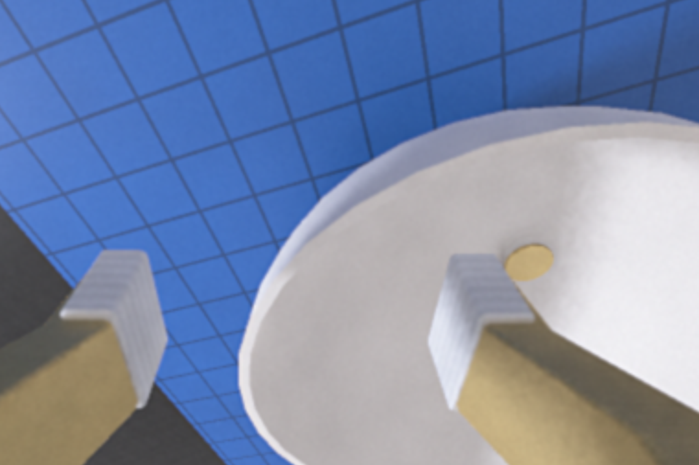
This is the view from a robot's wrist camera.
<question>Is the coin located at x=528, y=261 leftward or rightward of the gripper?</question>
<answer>right</answer>
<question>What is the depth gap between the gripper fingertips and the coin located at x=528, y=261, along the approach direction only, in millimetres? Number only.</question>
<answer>75</answer>
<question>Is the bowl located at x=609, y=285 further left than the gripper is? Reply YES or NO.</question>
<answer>NO</answer>
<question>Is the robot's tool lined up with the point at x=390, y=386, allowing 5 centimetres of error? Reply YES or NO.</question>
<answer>NO</answer>
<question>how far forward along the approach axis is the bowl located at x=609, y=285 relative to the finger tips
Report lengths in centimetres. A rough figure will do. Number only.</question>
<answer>6</answer>
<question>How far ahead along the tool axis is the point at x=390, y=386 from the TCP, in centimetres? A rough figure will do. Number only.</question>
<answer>6</answer>
